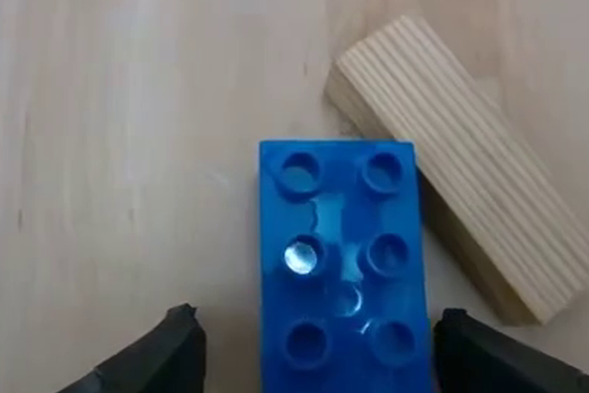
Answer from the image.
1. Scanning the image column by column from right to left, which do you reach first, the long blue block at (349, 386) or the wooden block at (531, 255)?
The wooden block
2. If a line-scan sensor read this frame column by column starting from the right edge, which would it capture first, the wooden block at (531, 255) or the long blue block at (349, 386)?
The wooden block
